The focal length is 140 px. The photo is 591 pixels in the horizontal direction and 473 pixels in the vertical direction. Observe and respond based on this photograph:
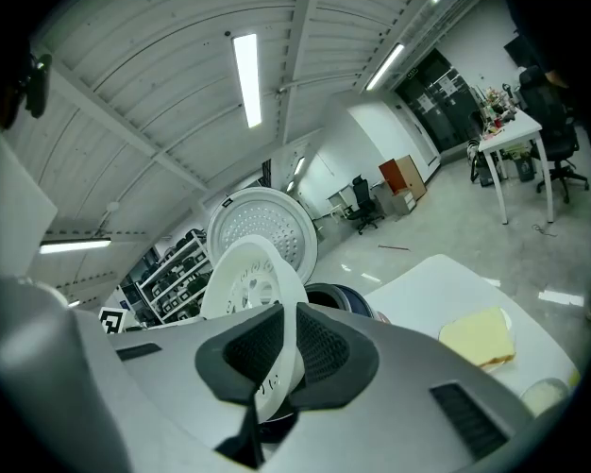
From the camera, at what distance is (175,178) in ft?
6.260

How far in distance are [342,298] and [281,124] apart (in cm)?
313.4

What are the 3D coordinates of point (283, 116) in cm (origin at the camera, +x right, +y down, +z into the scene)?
(-20.0, -217.0, 210.1)

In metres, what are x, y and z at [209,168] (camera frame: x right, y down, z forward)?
(-1.690, -1.330, 2.356)

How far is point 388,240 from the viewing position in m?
1.996

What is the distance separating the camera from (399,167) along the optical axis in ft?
7.190

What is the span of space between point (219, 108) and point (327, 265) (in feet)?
9.979

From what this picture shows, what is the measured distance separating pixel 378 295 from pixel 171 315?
3882 mm

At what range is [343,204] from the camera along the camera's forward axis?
3.742 metres

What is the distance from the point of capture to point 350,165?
10.429 feet

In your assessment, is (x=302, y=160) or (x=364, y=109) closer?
(x=364, y=109)

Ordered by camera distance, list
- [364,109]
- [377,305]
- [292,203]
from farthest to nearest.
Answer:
[364,109], [377,305], [292,203]

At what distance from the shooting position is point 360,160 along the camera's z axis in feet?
9.354

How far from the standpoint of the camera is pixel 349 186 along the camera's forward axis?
3.367m

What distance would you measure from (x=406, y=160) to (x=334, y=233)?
228.5 centimetres

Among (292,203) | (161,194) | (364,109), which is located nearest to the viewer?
(292,203)

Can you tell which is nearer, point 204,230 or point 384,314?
point 384,314

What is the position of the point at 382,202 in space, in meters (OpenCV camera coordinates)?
(1.796, -0.688, 2.626)

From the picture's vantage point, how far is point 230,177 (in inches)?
109.74

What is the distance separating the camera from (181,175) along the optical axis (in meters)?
1.765

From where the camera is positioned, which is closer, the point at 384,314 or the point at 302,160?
the point at 384,314

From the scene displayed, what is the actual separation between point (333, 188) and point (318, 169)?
77.0 centimetres

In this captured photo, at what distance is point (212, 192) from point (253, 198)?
312.2cm
